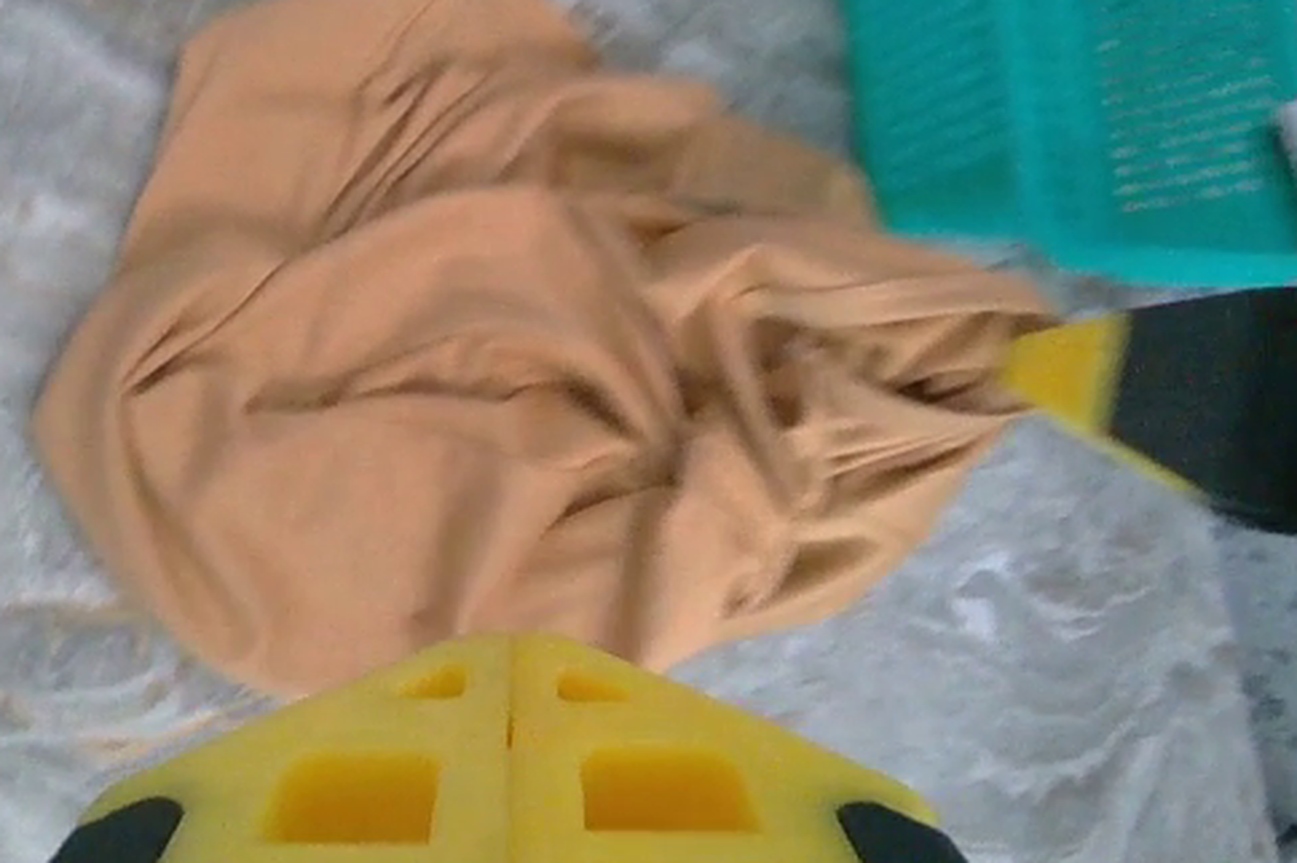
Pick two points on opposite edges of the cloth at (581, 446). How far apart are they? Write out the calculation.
Actual size ≈ 27.6 cm
Opposite edges: (149, 184), (840, 604)
Size in pixels = √((840 - 149)² + (604 - 184)²) = 809 px
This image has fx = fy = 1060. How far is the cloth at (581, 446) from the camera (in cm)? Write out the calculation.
Distance from the camera = focal length · actual size / size in pixels = 1060 · 27.6 / 809 = 36.2 cm
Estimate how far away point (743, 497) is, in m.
0.33
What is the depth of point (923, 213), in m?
0.47
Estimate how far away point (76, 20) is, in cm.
33.1
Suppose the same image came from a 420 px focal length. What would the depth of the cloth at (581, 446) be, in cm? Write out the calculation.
Distance from the camera = focal length · actual size / size in pixels = 420 · 27.6 / 809 = 14.3 cm
